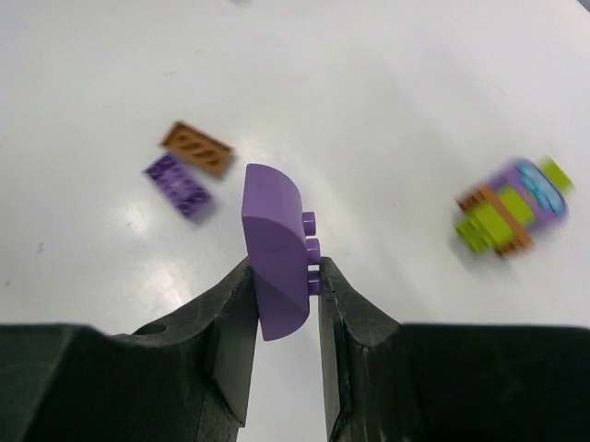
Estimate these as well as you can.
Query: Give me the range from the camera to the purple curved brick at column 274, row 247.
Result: 119 mm.
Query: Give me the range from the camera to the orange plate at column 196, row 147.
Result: 346 mm.
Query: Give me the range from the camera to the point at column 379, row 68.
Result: 371 mm.
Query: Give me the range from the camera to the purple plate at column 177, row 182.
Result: 322 mm.
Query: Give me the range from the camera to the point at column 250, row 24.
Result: 383 mm.
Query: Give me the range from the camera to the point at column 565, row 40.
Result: 381 mm.
